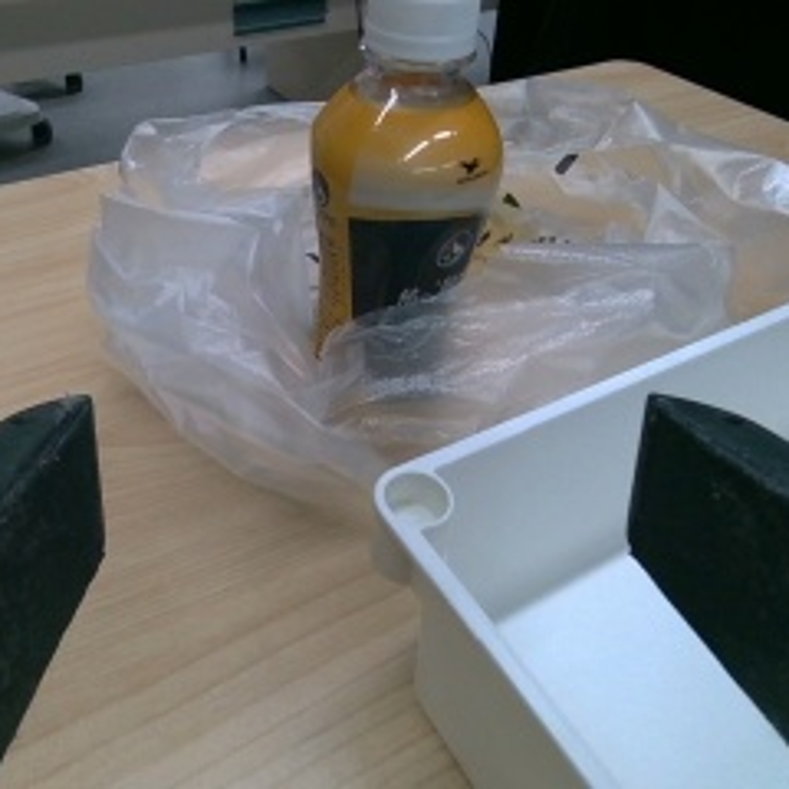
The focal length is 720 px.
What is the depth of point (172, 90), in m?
2.036
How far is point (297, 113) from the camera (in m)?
0.330
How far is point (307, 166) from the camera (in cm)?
34.1
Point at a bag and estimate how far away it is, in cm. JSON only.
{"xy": [613, 248], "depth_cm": 20.9}
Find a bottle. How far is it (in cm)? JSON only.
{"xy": [402, 182], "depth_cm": 19.7}
